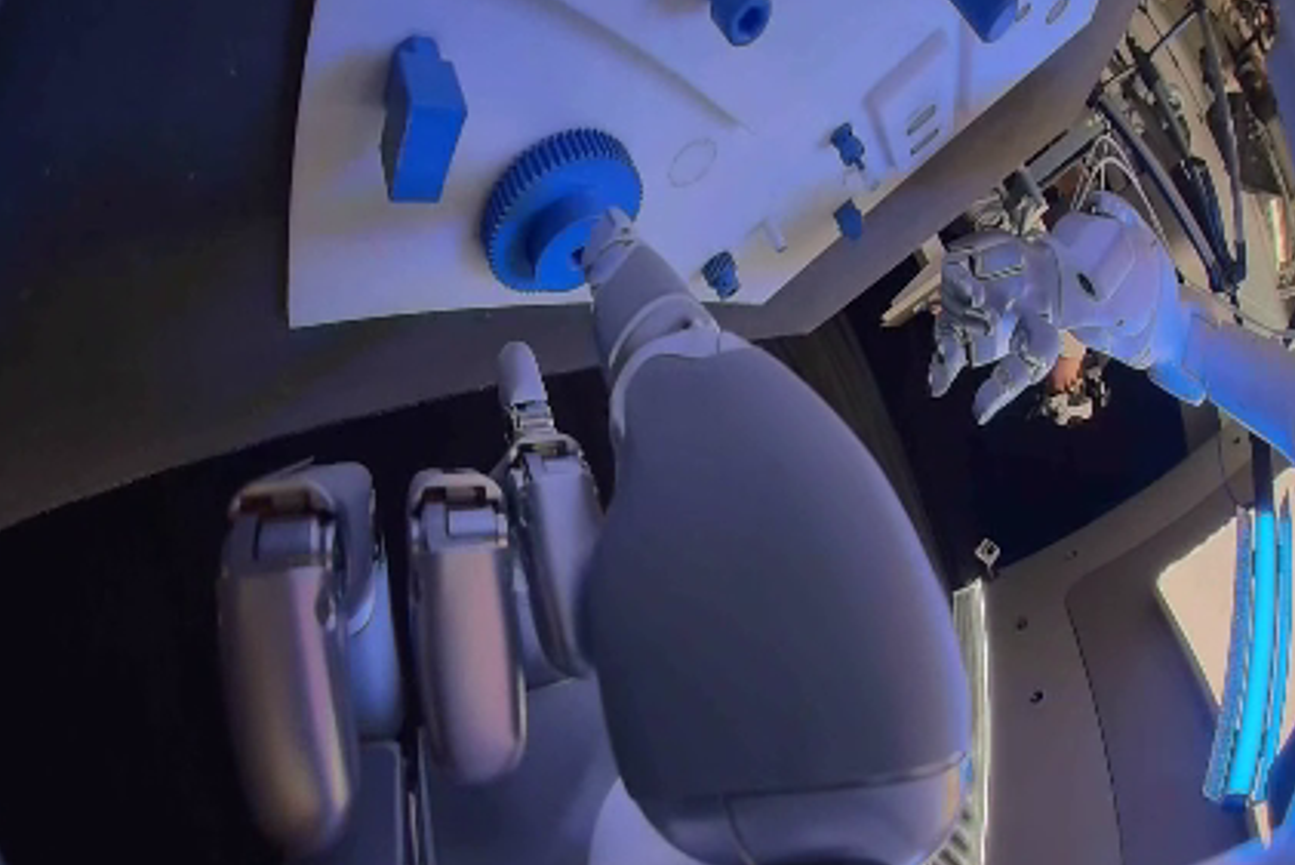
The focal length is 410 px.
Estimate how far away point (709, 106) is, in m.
0.135
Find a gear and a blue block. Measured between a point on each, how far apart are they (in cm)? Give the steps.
Gear: at (555, 204), depth: about 12.5 cm
Blue block: at (419, 118), depth: about 6.5 cm
Offset across the image: about 1.9 cm
Depth offset = 12.5 - 6.5 = 6.0 cm
Straight-line distance = sqrt(offset across the image^2 + depth offset^2) = sqrt(1.9^2 + 6.0^2) = 6.3 cm
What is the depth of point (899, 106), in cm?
17.0
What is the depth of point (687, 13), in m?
0.084
